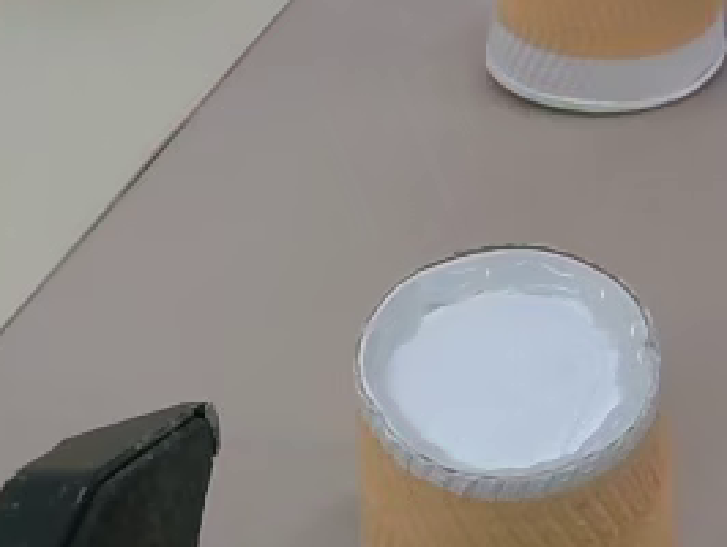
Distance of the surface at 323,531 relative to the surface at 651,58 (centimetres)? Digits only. 18.5
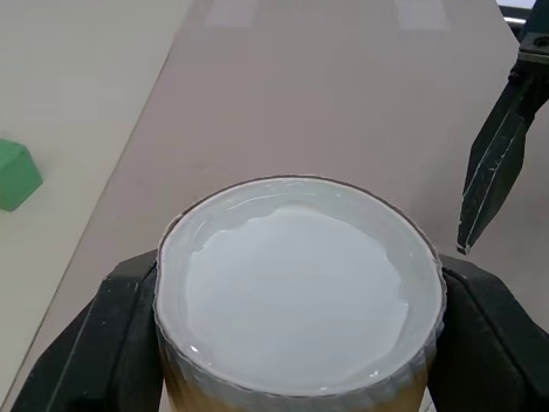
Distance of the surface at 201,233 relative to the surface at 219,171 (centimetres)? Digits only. 30.4
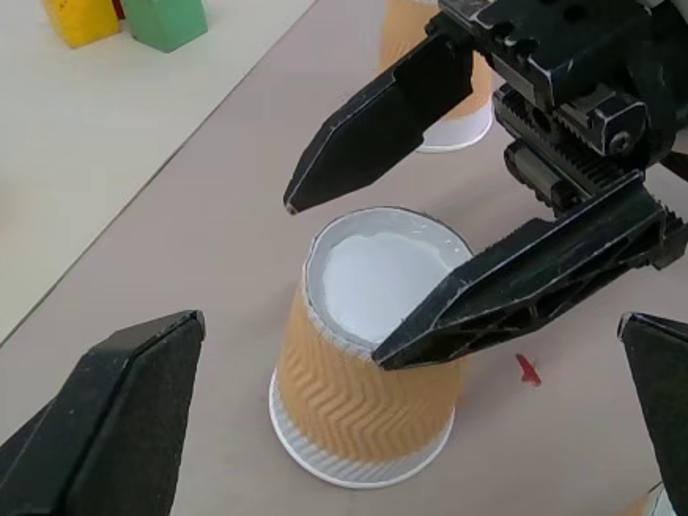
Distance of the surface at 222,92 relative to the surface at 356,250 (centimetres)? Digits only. 27.1
